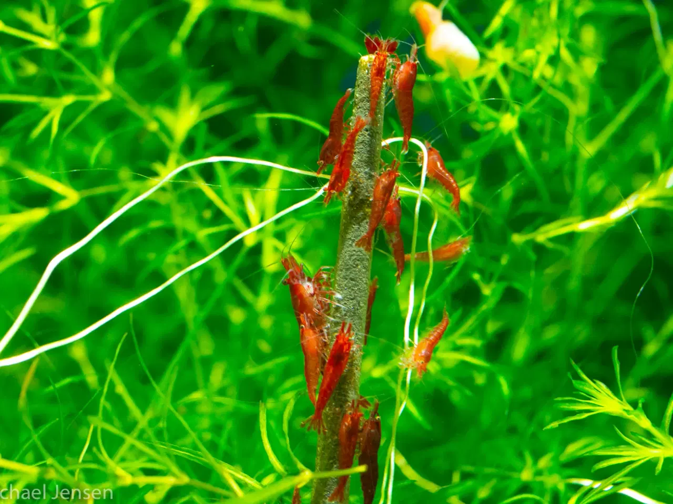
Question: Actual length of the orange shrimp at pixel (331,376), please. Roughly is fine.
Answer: It comes to about 0.02 m.

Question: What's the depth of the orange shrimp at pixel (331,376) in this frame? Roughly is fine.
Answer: It's about 0.14 m away.

